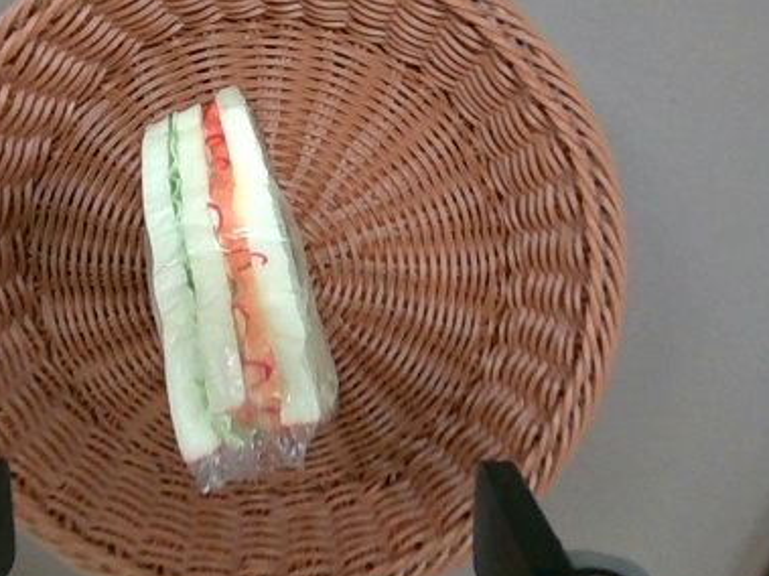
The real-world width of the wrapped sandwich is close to 5.4 cm.
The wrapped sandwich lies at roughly 25.3 cm from the camera.
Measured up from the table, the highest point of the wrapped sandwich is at 13.2 cm.
